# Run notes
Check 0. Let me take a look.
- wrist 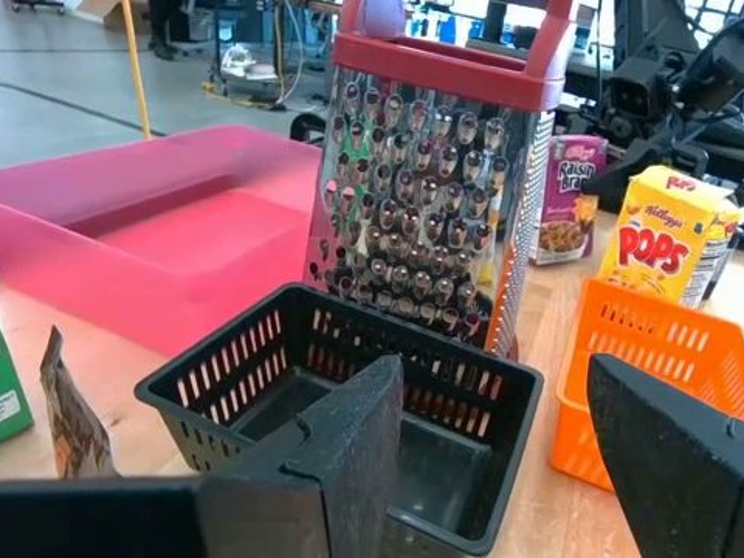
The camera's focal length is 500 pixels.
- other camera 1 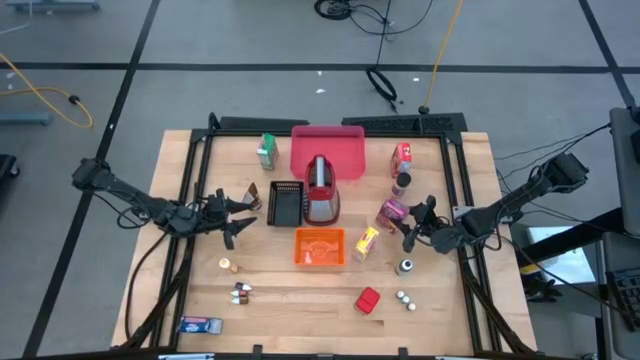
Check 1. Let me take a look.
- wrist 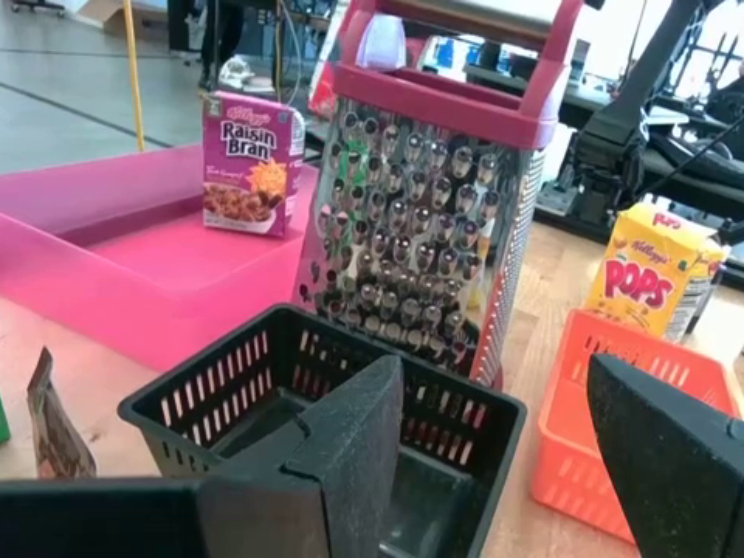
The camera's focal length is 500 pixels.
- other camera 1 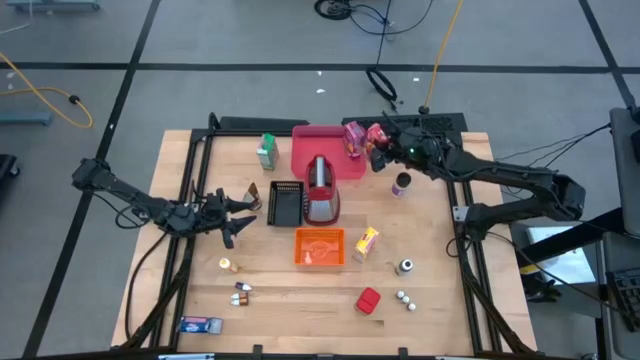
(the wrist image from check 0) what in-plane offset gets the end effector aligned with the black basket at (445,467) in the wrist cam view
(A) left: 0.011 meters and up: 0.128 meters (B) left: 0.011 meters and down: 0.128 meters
B
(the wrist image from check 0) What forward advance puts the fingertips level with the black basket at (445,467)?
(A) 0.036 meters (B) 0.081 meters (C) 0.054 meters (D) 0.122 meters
D
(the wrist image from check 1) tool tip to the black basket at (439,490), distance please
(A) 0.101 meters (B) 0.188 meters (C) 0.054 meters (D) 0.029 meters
B
